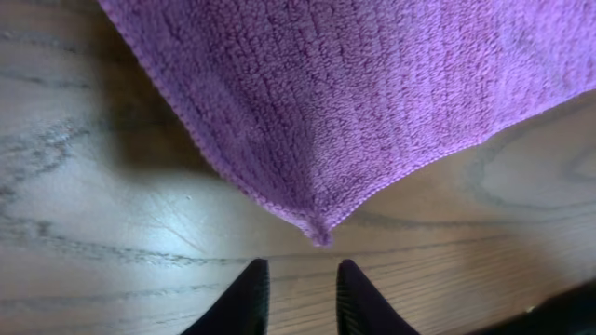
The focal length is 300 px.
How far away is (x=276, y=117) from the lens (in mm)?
106

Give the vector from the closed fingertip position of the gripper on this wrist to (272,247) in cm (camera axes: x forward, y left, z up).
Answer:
(4.1, 1.2, -0.2)

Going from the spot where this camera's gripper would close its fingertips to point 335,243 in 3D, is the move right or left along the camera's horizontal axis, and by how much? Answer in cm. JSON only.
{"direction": "right", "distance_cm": 1.9}

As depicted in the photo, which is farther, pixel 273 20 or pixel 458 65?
pixel 458 65

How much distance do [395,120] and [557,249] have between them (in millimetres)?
244

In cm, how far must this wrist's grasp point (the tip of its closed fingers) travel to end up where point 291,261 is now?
5.1

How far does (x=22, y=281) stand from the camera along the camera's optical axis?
0.331 feet

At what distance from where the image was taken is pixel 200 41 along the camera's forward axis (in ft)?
0.29

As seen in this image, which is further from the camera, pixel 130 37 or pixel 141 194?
pixel 141 194

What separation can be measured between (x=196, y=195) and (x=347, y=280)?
6.4 cm

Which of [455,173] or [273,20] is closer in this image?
[273,20]

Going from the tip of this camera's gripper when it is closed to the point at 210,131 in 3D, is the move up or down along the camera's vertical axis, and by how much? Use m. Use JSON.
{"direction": "up", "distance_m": 0.045}

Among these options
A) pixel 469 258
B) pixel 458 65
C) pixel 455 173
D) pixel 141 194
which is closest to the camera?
pixel 141 194

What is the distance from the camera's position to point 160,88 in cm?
8.5

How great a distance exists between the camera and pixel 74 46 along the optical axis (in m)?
0.08

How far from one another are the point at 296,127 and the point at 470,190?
124mm

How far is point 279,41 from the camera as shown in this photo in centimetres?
9.6

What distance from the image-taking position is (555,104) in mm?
159

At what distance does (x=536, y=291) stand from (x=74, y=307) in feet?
1.17

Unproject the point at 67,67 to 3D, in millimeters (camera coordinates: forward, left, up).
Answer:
(82, 64, 28)

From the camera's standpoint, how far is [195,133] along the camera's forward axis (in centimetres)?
9.2

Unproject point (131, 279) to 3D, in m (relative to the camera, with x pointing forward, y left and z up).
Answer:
(0.116, 0.065, -0.043)

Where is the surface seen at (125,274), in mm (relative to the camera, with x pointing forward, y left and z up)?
(115, 67, -41)

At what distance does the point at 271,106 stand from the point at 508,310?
30.3 cm

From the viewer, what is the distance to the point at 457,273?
0.691 ft

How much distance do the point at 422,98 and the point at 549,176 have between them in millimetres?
147

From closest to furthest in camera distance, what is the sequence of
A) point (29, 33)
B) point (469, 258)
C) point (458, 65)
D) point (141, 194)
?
point (29, 33) → point (141, 194) → point (458, 65) → point (469, 258)
